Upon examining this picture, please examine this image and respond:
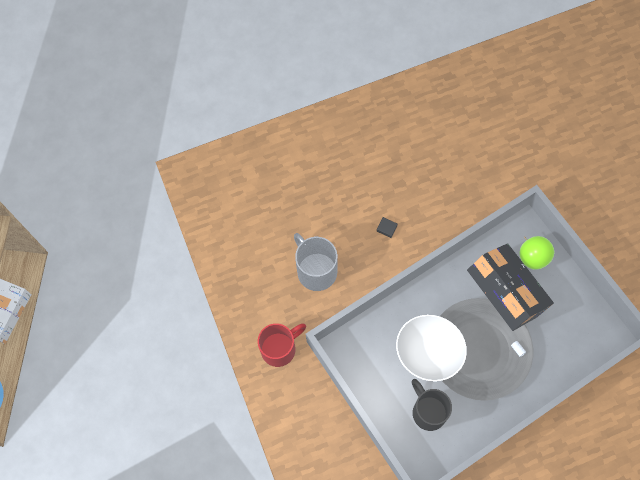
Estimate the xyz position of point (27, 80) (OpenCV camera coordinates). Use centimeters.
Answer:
(-93.4, -50.9, 288.1)

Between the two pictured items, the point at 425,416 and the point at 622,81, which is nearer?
the point at 425,416

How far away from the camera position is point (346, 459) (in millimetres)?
1848

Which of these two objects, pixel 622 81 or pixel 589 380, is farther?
pixel 622 81

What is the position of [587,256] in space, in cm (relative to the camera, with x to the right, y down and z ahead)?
(56.5, 3.5, 190.6)

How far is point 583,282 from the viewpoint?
1962mm

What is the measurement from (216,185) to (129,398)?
804 mm

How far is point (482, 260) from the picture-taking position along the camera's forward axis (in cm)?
188.6

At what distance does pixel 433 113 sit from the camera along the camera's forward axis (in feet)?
6.914

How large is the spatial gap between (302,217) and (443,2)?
1257 mm

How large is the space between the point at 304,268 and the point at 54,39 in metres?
1.446

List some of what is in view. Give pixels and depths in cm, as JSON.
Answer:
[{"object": "mug", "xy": [278, 343], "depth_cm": 192.7}]

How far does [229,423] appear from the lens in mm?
2509

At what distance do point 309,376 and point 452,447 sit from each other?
0.329m

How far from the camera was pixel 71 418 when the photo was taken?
2.521 meters

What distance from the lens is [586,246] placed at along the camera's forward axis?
191.3cm

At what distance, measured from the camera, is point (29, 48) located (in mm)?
2920

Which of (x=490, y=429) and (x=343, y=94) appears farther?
(x=343, y=94)
